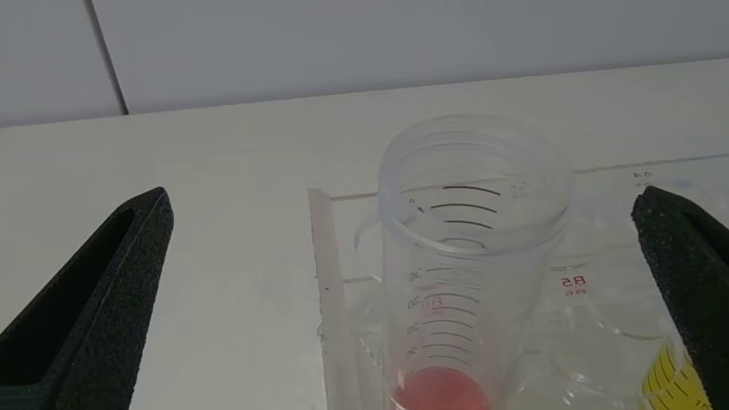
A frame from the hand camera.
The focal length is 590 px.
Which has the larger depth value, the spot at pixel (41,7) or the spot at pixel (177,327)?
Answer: The farther one is the spot at pixel (41,7).
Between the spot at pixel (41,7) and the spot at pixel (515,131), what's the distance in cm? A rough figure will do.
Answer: 25 cm or so.
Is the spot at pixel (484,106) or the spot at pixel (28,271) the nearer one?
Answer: Pretty sure it's the spot at pixel (28,271).
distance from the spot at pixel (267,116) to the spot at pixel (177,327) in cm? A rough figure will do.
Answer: Straight line: 15 cm.
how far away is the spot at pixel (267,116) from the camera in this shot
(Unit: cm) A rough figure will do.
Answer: About 33 cm.
